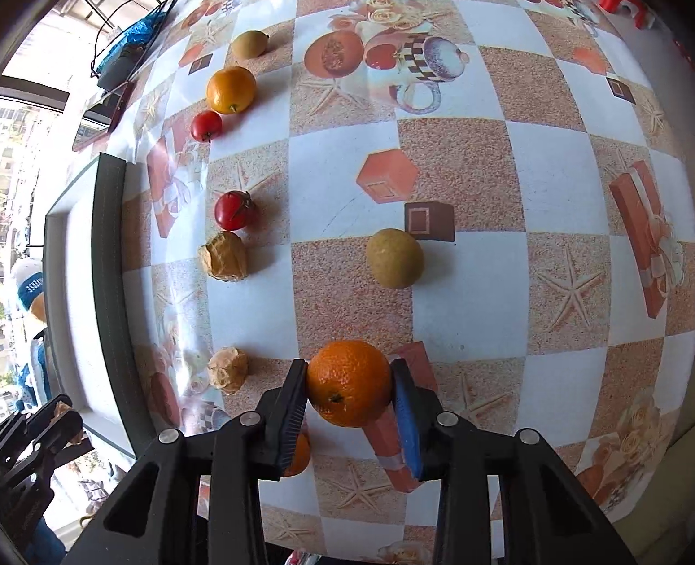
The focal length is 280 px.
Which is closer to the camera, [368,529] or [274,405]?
[274,405]

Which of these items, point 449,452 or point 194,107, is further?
point 194,107

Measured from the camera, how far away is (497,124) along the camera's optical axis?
13.8 cm

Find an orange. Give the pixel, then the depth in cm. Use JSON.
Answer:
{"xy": [348, 387], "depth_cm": 9.4}

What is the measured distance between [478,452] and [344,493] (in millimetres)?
174

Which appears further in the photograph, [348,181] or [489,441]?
[348,181]

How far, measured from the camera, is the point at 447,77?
0.143 meters

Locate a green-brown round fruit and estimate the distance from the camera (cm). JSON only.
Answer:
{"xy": [395, 257], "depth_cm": 13.3}

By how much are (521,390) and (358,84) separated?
0.764ft

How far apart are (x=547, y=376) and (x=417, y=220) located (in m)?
0.133

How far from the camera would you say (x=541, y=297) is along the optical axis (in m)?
0.138

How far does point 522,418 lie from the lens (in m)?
0.142

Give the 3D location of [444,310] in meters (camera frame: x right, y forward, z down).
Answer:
(0.056, 0.153, 0.016)

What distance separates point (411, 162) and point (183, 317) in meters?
0.206

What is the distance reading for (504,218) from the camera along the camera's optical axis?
5.59 inches

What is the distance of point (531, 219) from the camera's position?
5.42 inches

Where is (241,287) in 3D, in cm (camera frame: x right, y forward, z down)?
(-7.4, 18.3, 0.3)

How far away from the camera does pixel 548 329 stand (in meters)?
0.137

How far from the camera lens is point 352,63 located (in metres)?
0.157
